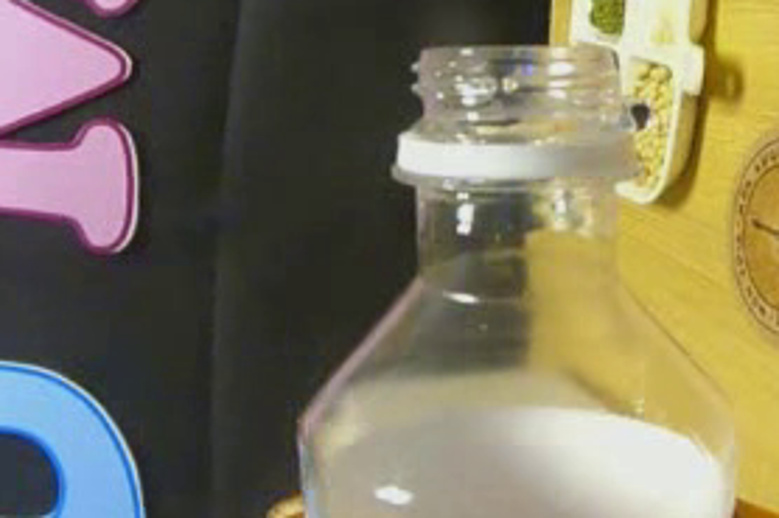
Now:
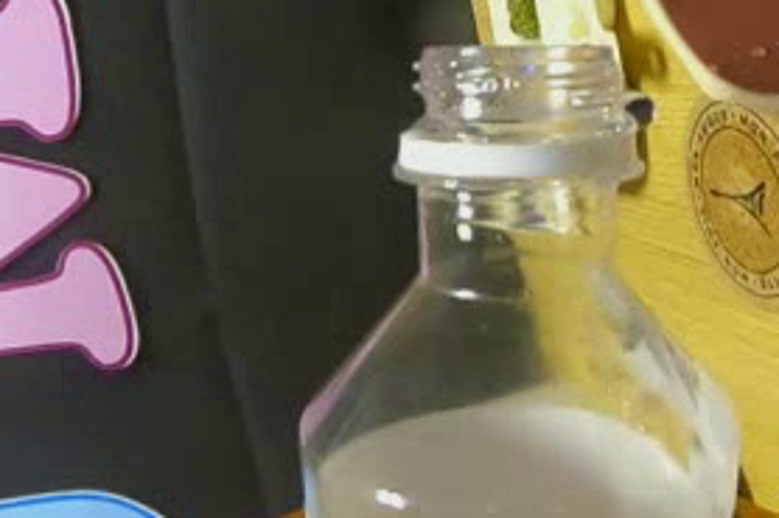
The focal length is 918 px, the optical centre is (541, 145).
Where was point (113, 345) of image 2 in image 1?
[108, 228]
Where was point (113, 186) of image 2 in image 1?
[153, 72]
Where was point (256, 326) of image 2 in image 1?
[259, 252]
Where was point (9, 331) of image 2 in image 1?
[9, 190]
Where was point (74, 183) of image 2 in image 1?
[115, 60]
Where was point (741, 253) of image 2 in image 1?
[766, 287]
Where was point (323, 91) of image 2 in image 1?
[375, 32]
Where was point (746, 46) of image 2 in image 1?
out of view
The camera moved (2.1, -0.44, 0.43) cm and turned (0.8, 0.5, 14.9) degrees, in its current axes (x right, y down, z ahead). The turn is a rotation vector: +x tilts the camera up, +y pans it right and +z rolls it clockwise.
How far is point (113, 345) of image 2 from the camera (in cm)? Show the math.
In image 1: (108, 228)
Lens distortion: too large to triangulate
Estimated depth: about 64.3 cm
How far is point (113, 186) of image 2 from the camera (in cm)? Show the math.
In image 1: (153, 72)
Lens distortion: too large to triangulate
Estimated depth: about 65.5 cm
